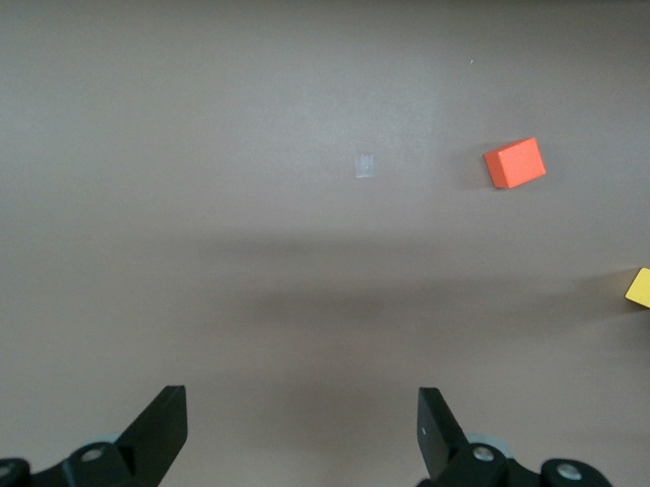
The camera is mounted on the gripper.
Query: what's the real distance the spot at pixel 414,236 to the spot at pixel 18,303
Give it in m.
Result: Looks like 0.590 metres.
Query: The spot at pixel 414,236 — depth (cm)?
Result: Depth: 55.1 centimetres.
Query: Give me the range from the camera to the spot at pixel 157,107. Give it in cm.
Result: It's about 52.0 centimetres away.
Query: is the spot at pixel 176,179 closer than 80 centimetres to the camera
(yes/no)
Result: yes
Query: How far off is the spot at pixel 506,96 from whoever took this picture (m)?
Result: Roughly 0.509 metres from the viewpoint.
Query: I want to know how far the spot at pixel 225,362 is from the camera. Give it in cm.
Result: Somewhere near 59.3 centimetres.
